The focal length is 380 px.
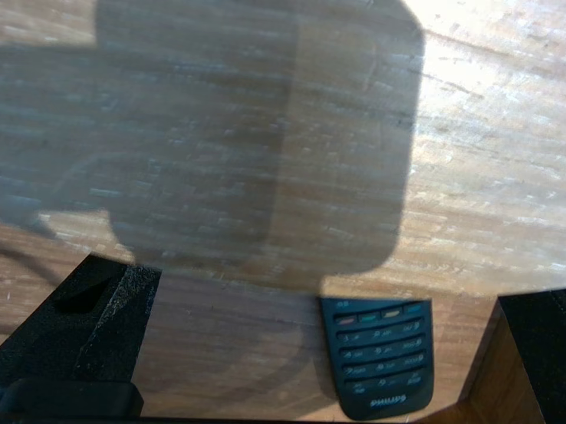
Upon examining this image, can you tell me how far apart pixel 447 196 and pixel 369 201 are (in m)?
0.013

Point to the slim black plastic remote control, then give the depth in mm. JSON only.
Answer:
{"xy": [381, 354], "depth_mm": 169}

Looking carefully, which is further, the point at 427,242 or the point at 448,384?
the point at 448,384

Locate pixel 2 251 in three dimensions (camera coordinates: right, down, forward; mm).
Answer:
(-125, 18, 174)

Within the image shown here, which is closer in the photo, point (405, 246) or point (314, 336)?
point (405, 246)

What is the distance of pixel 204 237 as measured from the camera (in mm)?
64

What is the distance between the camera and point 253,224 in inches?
2.53

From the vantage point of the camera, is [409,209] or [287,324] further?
[287,324]

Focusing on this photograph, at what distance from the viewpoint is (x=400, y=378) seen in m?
0.173

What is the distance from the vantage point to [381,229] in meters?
0.064

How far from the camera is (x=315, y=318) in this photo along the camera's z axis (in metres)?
0.186

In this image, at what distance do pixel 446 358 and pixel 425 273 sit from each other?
15.3 centimetres

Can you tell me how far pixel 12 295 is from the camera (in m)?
0.180

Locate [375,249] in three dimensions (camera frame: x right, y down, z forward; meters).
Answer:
(0.016, 0.006, 0.065)

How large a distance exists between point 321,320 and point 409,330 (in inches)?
1.65

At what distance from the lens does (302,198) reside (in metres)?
0.063

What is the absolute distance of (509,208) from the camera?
6.3 cm

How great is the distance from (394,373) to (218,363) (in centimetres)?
8.5
